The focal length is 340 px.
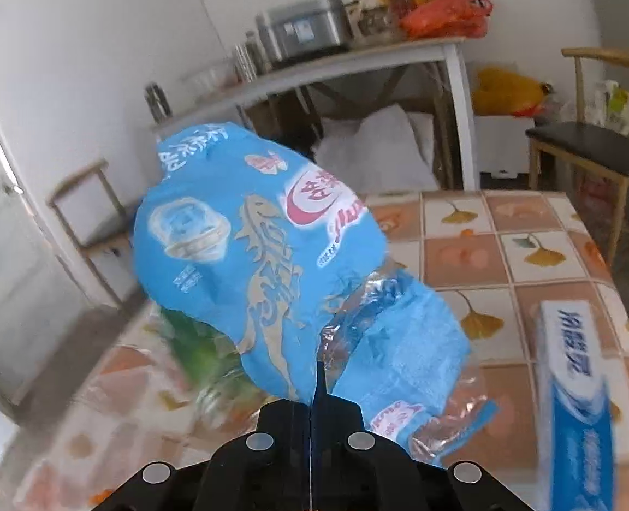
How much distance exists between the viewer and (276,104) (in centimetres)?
171.0

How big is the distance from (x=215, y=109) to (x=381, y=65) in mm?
561

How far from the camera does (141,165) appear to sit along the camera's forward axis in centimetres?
167.9

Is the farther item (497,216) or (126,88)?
(126,88)

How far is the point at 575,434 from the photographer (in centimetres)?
13.4

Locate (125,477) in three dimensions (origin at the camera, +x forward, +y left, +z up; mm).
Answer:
(224, 177, -200)

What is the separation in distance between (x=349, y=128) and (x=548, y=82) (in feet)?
4.06

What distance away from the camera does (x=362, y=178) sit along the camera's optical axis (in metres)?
1.37

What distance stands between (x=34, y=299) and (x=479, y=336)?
196.3 cm

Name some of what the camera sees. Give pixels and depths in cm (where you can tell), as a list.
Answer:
- orange bag (446,13)
- white side table (359,63): 74.1 cm
- metal box (304,33): 79.7 cm
- wooden chair (599,147)

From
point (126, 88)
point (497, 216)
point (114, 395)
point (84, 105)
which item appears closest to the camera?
point (114, 395)

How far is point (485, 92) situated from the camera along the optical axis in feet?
4.85

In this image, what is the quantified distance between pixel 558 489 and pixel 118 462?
364 millimetres

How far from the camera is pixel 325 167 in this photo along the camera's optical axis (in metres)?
1.30

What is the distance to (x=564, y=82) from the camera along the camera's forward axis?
4.295 feet

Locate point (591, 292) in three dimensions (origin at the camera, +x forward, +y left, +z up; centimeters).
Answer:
(25.0, -27.6, -2.7)

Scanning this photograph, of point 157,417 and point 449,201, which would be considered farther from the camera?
point 449,201

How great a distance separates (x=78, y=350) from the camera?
4.404ft
